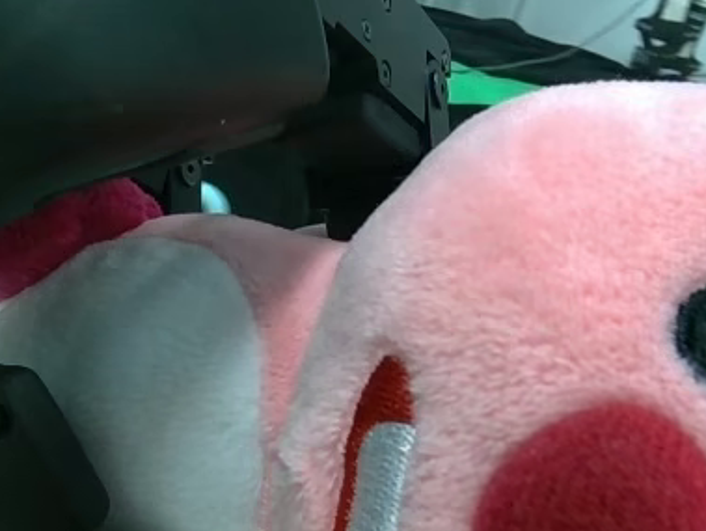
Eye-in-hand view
Identify the one closer to the camera: the spot at pixel (73, 280) or the doll at (610, 427). Not visible? Then just say none.
It's the doll at (610, 427).
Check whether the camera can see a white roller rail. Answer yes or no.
No
Is the spot at pixel (574, 179) less than 3 centimetres from the camera? Answer yes or no.
No
